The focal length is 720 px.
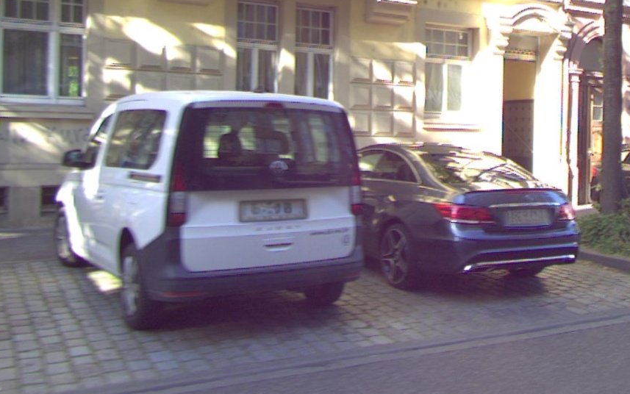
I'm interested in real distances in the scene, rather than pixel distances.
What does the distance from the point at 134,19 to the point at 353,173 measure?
6770 mm

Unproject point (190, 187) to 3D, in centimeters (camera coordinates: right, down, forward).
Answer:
(-88, -7, 535)

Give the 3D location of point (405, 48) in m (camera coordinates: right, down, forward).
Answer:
(1.73, -2.71, 13.51)

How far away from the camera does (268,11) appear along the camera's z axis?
1293cm

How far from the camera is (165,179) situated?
5297 millimetres

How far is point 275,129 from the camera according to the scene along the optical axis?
238 inches

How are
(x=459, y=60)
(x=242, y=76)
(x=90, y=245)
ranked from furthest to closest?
(x=459, y=60) → (x=242, y=76) → (x=90, y=245)

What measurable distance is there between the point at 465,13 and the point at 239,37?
4653 mm

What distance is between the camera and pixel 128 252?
5.72 metres

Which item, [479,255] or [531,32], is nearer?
[479,255]

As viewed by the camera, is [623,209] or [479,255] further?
[623,209]

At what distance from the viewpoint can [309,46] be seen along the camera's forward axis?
12956mm

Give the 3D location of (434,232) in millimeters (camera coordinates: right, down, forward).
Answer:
(1105, 314, 6617)

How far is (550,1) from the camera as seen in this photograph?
48.5 feet

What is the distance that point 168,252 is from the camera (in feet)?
17.4

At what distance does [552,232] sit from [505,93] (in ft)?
33.0

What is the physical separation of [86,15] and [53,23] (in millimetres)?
491

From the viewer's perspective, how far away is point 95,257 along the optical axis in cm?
679

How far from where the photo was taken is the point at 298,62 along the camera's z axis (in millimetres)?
13333

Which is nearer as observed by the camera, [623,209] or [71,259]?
[71,259]

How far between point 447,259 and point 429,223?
1.15 ft

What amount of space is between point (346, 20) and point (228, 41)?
7.43 feet

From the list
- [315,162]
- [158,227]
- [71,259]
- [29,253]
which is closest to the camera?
[158,227]
